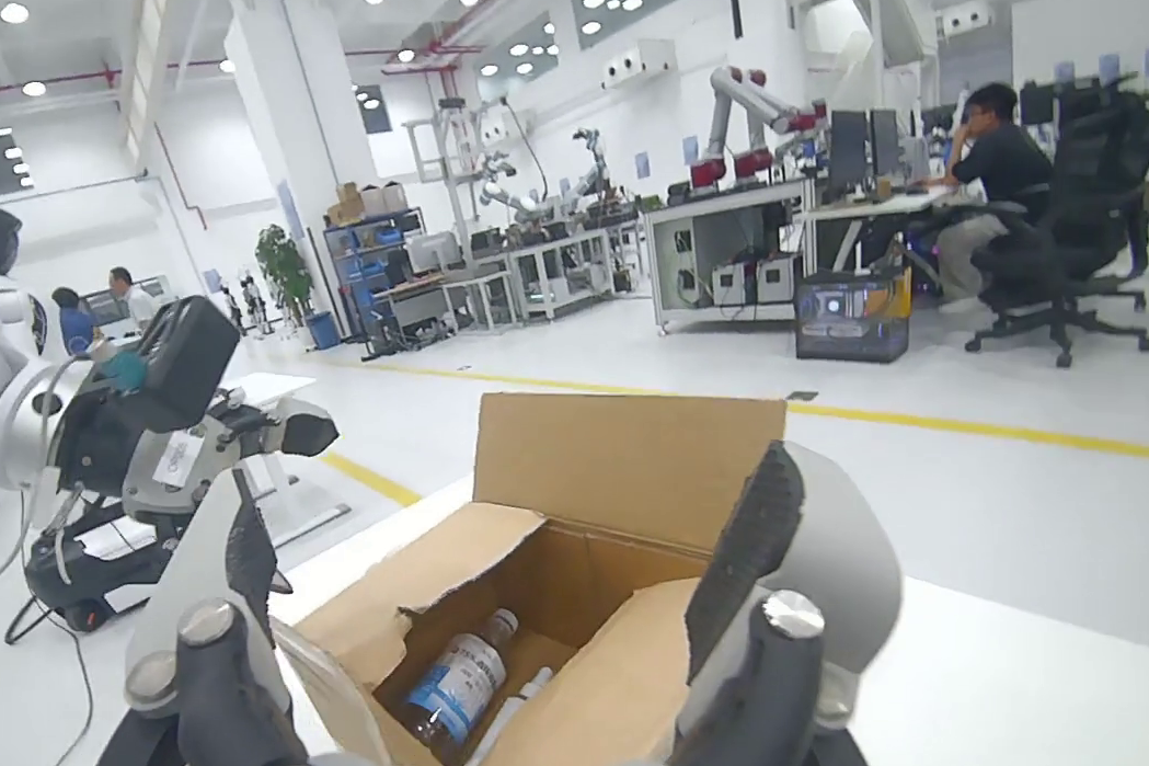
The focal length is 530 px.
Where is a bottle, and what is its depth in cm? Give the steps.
Pixel: (459, 685)
Endpoints: (435, 663), (492, 696)
Span in the image = sqrt((492 - 435)**2 + (696 - 663)**2) = 66 px
Real span ~ 5.8 cm
Distance from the camera = focal length * real span / span in the image = 530 * 5.8 / 66 = 46.6 cm
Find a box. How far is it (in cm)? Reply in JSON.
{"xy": [600, 504], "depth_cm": 42.0}
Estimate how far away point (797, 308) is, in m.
2.743
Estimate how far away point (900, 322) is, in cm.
247.2
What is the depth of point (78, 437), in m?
0.295
